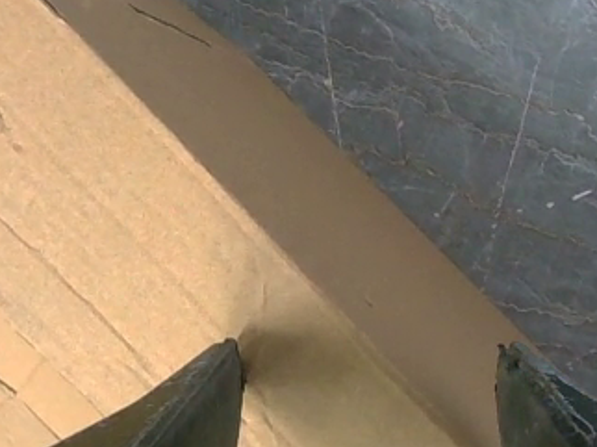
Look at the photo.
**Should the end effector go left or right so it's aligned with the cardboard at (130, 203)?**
left

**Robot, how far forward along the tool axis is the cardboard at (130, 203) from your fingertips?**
0.024 metres

